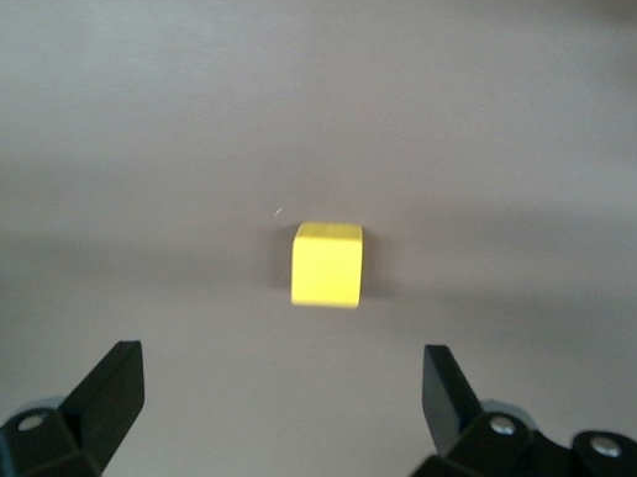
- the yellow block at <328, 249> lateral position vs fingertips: right: 2 centimeters
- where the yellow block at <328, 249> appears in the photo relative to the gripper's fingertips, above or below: above
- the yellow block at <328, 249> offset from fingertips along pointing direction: 18 centimeters
